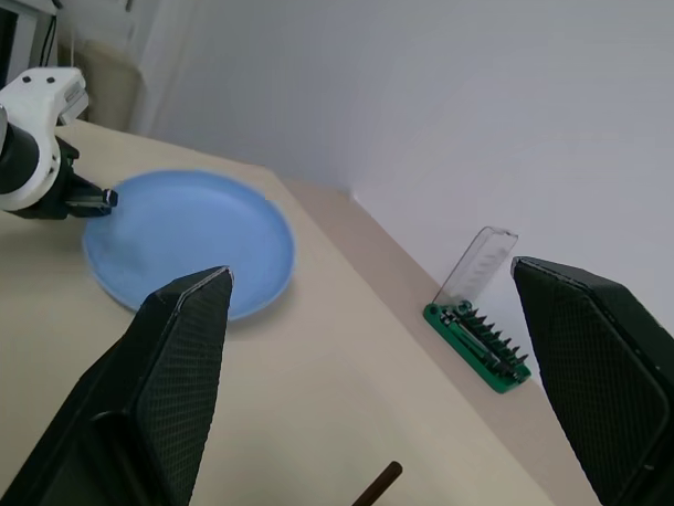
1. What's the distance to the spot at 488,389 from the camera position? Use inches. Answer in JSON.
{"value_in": 21.5}
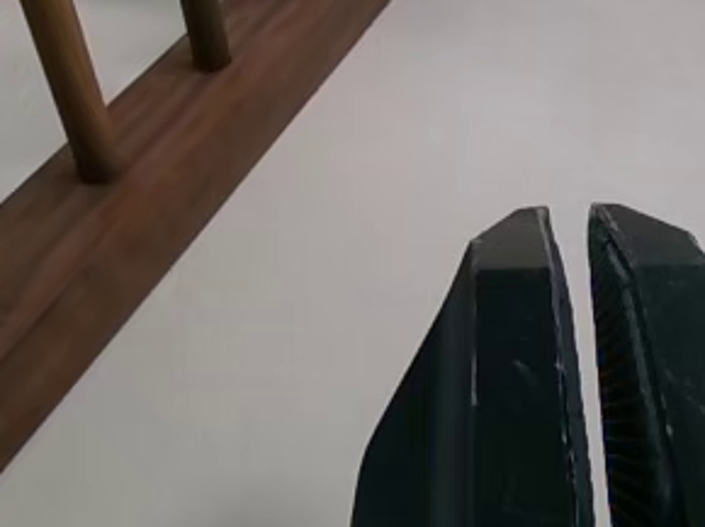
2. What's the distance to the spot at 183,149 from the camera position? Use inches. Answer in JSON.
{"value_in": 7.3}
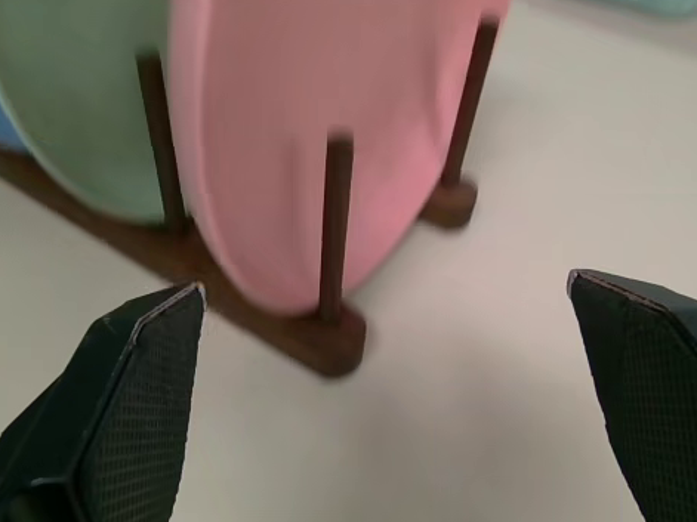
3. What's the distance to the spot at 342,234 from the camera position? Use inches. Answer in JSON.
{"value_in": 7.1}
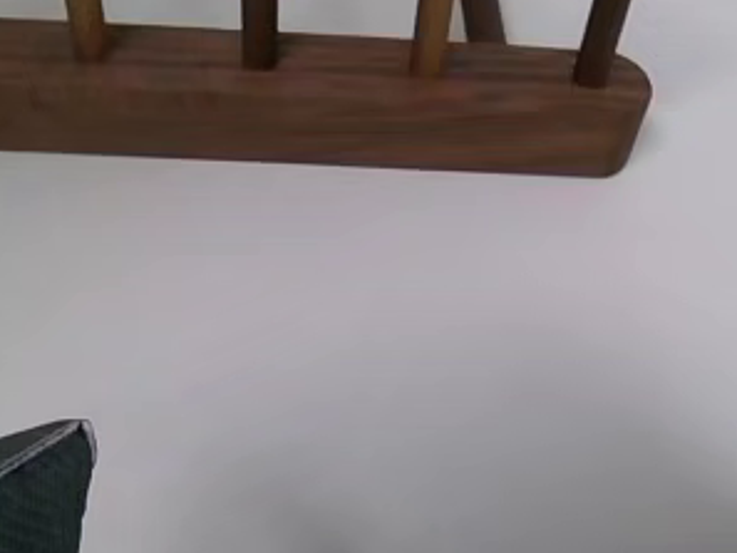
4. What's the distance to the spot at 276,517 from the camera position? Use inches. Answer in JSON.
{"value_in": 6.2}
